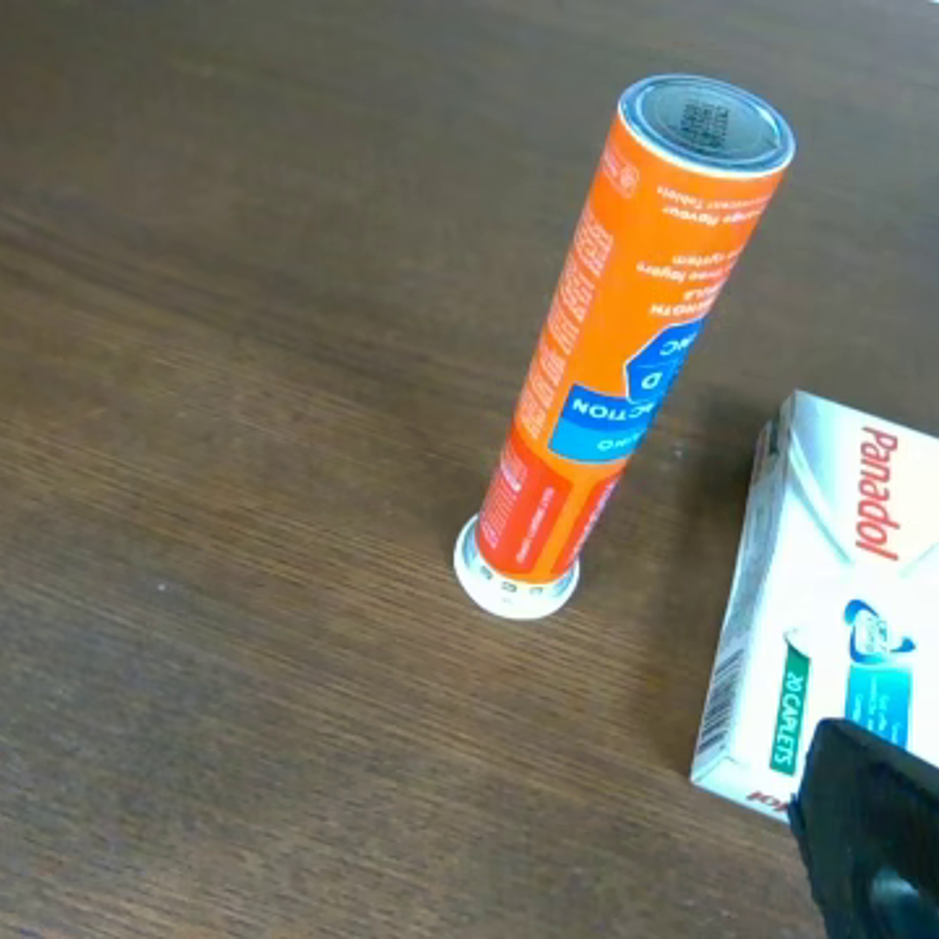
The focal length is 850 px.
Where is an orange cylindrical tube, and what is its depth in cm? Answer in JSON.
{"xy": [700, 144], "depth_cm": 13.0}
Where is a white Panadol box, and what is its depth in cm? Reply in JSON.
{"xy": [841, 629], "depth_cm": 20.7}
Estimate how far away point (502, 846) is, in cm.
19.6
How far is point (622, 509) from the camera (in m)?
0.256
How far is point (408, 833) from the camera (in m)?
0.196
